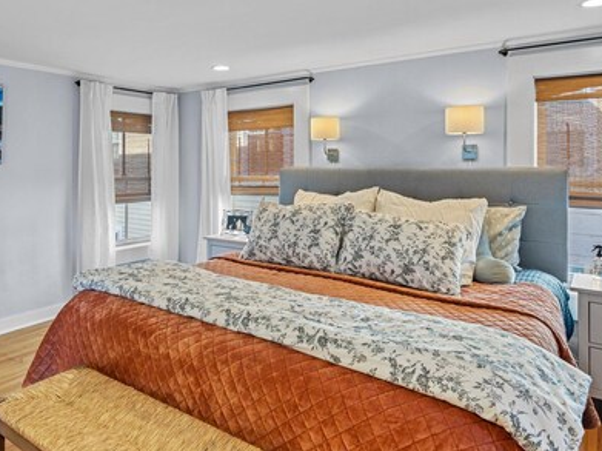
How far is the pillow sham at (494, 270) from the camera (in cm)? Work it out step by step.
Edge pixels: (474, 268), (515, 272)
Physical size ≈ 23.6 cm
Size in the image = sqrt((515 - 474)^2 + (272 - 268)^2) = 41 px
Focal length ≈ 460 px
Depth = focal length * physical size / size in the image = 460 * 23.6 / 41 = 264.8 cm
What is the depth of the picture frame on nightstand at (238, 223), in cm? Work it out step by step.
Edge pixels: (223, 223), (251, 223)
Physical size ≈ 26.7 cm
Size in the image = 251 - 223 = 28 px
Depth = focal length * physical size / size in the image = 460 * 26.7 / 28 = 438.6 cm
